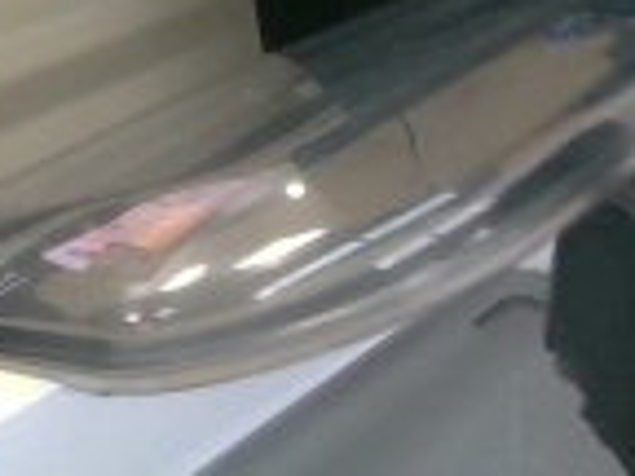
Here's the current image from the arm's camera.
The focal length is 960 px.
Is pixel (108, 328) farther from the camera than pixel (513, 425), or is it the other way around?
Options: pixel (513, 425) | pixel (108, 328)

pixel (513, 425)

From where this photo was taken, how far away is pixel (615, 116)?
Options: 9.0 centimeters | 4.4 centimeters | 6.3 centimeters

9.0 centimeters

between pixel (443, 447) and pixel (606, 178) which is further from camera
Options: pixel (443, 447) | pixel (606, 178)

pixel (443, 447)

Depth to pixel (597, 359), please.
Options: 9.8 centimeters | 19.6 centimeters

9.8 centimeters

